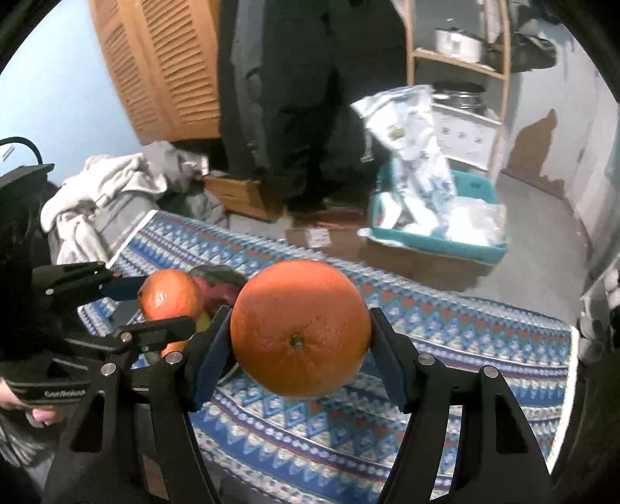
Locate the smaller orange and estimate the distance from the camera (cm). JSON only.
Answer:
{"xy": [166, 296], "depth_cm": 13.6}

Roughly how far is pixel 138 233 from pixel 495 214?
89.6 cm

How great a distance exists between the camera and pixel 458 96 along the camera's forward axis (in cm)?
50.2

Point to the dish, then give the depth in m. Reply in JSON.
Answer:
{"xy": [221, 271], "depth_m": 0.427}

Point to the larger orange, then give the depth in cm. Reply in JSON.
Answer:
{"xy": [300, 333], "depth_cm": 8.5}

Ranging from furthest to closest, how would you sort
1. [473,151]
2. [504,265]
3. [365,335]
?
[504,265], [473,151], [365,335]

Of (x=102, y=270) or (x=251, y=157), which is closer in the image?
(x=102, y=270)

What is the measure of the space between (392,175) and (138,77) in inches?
42.08

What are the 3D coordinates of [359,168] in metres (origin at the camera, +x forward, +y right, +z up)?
(0.588, 0.155, 0.215)

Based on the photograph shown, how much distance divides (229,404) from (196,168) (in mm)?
941

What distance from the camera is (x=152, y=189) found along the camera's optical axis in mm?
655

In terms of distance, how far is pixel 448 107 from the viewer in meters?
0.469

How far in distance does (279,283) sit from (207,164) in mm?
1085

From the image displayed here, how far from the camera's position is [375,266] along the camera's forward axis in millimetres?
609

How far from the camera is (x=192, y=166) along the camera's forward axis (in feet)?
2.957

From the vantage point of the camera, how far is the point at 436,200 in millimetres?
491

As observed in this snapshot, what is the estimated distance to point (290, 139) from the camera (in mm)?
530

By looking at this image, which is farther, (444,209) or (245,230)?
(245,230)

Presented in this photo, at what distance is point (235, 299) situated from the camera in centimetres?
36.9

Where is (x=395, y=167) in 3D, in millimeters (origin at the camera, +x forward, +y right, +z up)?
(487, 216, 189)
